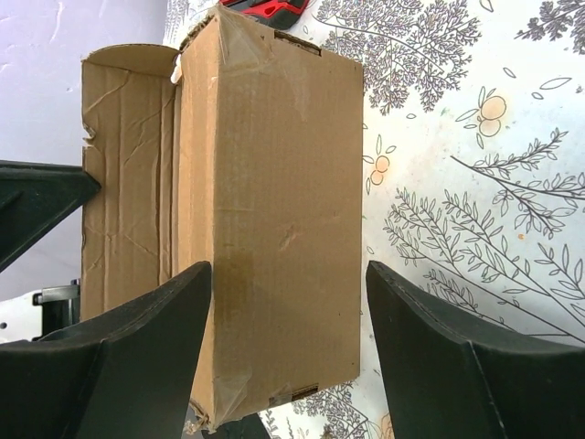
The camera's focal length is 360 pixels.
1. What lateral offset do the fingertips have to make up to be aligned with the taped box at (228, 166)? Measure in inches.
left: 1.0 inches
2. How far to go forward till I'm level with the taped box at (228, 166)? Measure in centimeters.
around 3.7 centimeters
